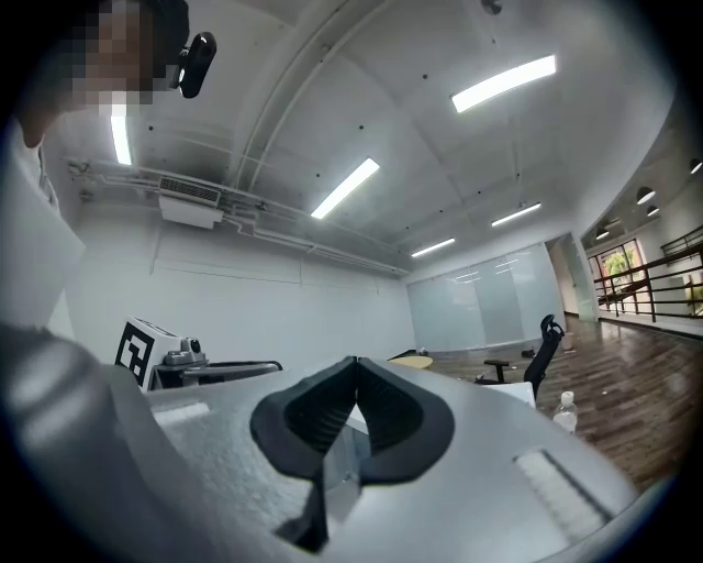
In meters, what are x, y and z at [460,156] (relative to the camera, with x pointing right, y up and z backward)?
(1.810, 2.094, -2.207)

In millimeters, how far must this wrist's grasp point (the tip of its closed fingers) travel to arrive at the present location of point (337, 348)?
3478

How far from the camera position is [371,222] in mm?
4024

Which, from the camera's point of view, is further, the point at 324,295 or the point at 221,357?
the point at 324,295

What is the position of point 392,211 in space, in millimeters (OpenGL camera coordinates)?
(847, 1537, -3673)

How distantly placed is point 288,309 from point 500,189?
203.22 inches

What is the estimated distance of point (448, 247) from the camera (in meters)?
4.579

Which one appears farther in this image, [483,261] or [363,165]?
[483,261]

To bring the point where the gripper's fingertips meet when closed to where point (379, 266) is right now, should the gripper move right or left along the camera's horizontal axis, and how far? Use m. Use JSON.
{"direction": "right", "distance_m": 0.615}

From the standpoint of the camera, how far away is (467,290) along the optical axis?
161.61 inches

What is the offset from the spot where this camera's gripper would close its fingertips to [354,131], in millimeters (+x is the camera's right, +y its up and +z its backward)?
(-24, 2019, -1695)

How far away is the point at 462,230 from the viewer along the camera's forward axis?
4.271 m

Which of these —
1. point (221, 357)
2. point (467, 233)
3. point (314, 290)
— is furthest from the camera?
point (467, 233)

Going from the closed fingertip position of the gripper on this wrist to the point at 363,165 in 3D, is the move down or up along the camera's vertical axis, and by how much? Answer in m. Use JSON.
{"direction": "up", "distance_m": 1.203}

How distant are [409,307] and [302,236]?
406.8 centimetres

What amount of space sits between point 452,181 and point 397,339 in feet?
13.711

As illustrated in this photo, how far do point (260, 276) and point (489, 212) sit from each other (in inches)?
218.11

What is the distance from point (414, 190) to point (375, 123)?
5.416ft

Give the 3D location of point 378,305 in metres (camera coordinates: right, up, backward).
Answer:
(0.599, -0.761, -4.446)

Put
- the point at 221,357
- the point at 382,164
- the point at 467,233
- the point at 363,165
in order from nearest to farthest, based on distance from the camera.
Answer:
the point at 363,165 < the point at 221,357 < the point at 382,164 < the point at 467,233

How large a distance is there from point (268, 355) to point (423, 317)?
4440mm

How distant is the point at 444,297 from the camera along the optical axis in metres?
4.583

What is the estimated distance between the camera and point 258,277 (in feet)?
8.720

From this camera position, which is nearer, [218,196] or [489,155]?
[218,196]

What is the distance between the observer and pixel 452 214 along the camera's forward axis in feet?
12.036

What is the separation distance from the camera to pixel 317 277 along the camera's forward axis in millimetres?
3475

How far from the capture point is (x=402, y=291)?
5.422 meters
